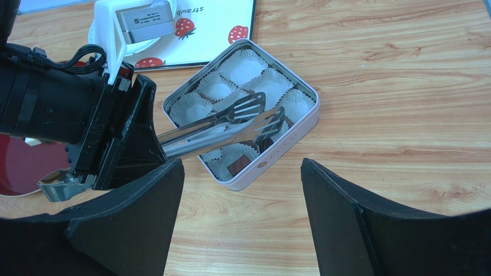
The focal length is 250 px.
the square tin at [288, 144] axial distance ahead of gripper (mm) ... 137
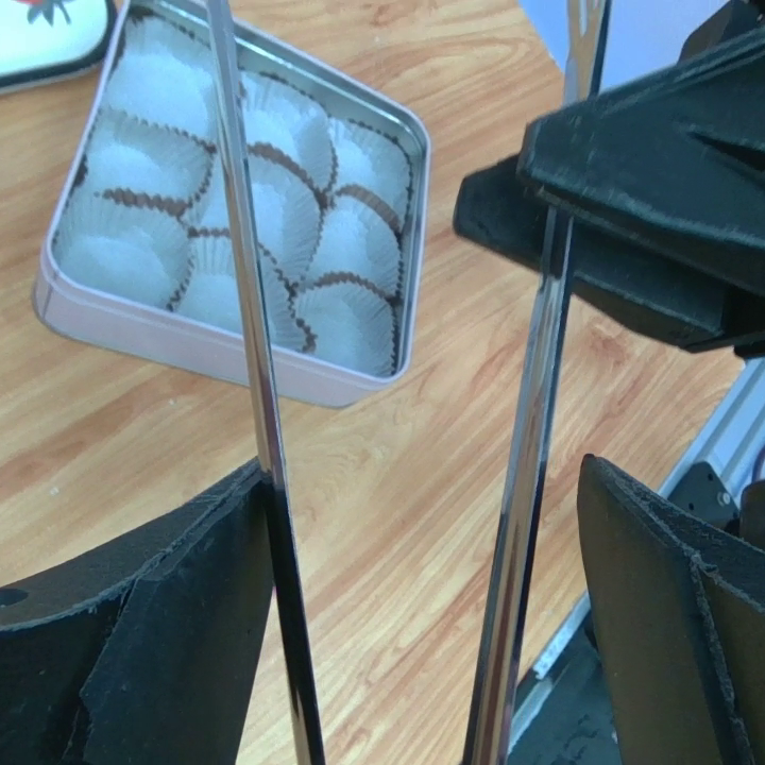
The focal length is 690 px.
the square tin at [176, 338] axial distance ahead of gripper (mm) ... 148
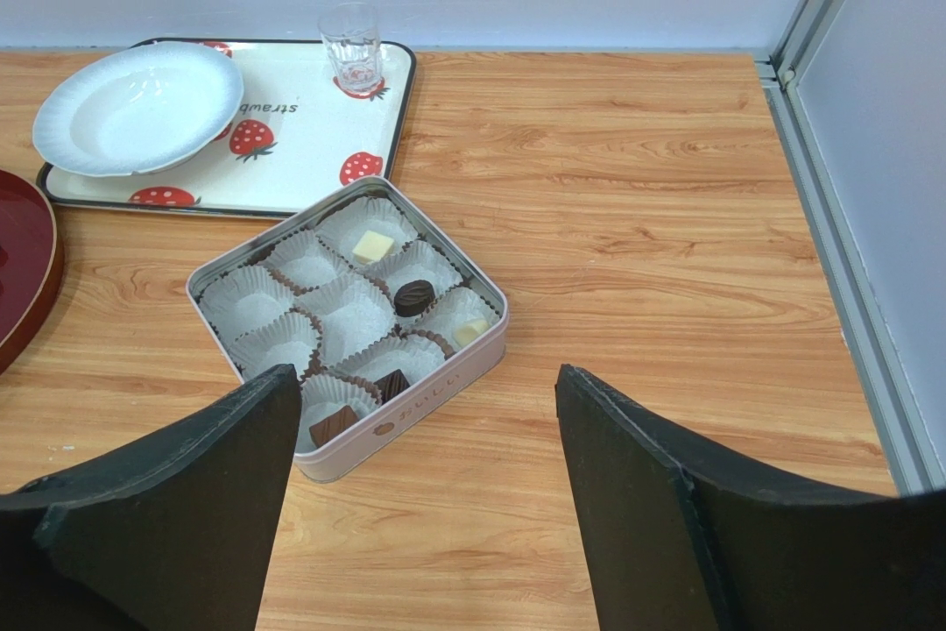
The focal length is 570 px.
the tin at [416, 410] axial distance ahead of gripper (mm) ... 117
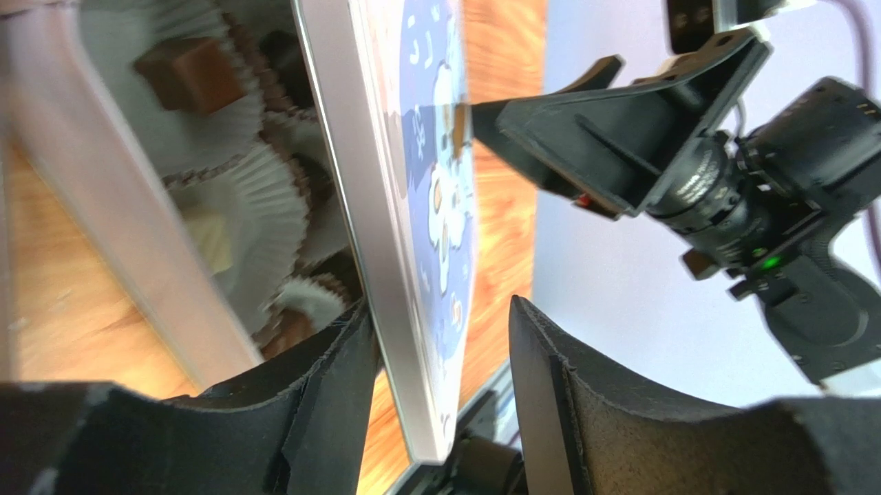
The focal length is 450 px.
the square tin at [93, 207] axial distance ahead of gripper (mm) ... 26
